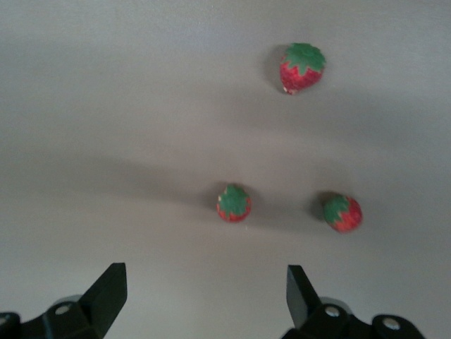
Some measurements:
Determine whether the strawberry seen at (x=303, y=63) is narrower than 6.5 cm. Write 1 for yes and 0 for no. 1
